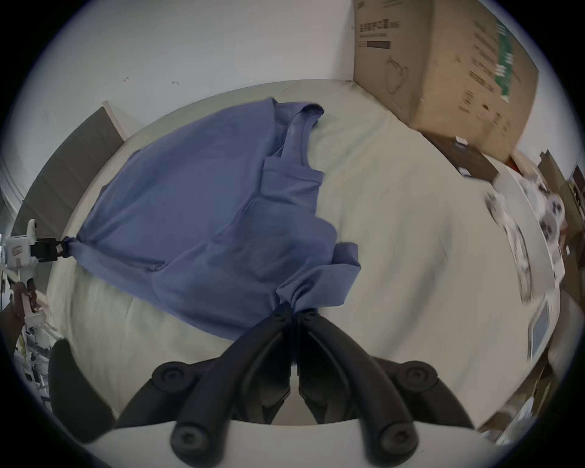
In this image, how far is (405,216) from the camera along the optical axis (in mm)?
162

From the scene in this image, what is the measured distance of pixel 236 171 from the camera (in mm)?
186

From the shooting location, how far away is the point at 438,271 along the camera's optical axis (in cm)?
12.7

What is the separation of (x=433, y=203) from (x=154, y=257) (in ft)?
1.133

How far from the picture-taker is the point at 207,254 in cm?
15.5

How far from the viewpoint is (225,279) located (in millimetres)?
142

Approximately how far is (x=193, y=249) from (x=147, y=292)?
0.077 metres

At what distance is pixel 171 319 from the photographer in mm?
130

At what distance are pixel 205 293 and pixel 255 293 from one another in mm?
47

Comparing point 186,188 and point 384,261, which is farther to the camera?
point 186,188

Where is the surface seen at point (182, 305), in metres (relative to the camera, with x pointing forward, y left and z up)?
(0.130, 0.102, -0.066)

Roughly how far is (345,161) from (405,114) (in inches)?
11.78

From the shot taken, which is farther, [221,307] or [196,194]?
[196,194]

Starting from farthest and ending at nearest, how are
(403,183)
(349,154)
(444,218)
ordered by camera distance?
(349,154) → (403,183) → (444,218)

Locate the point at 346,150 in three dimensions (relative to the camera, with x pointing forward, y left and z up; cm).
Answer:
(22.8, -7.9, 12.4)

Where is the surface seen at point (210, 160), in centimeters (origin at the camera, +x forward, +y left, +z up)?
(19.3, 10.5, 9.4)

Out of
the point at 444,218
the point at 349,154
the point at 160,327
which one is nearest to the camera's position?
the point at 160,327

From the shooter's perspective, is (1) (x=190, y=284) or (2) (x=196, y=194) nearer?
(1) (x=190, y=284)

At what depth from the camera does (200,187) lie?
0.184 metres

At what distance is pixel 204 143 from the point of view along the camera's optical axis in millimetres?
198

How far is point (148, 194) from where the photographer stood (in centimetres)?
18.4

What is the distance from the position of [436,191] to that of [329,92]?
462 millimetres

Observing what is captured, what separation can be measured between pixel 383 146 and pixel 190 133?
299 mm
